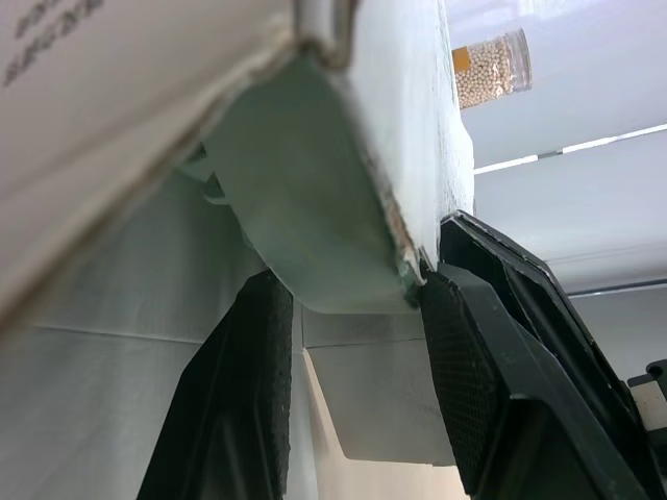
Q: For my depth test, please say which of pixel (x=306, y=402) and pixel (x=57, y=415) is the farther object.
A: For pixel (x=306, y=402) versus pixel (x=57, y=415), the deeper object is pixel (x=306, y=402).
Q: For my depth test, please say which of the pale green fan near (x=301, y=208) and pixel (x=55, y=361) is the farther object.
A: For the pale green fan near (x=301, y=208) versus pixel (x=55, y=361), the deeper object is pixel (x=55, y=361).
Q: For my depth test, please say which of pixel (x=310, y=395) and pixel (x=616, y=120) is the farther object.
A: For pixel (x=310, y=395) versus pixel (x=616, y=120), the deeper object is pixel (x=616, y=120).
